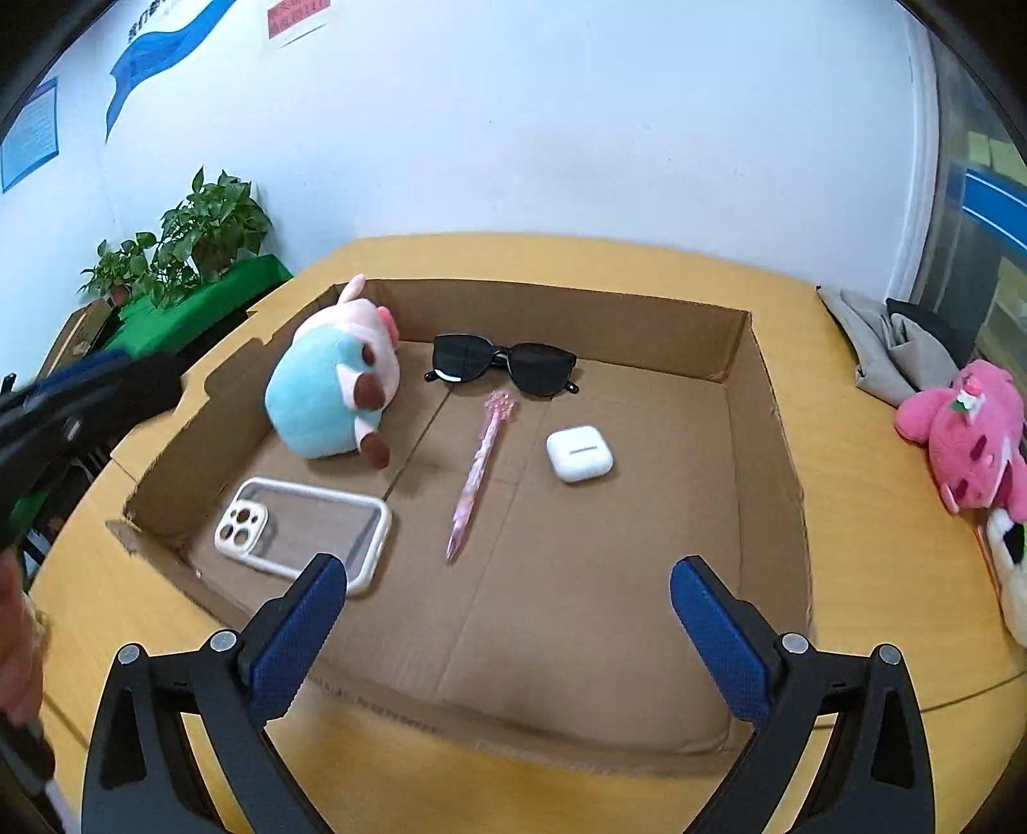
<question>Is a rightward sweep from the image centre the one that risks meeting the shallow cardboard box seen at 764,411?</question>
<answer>yes</answer>
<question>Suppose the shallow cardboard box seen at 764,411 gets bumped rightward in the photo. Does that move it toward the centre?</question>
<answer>no</answer>
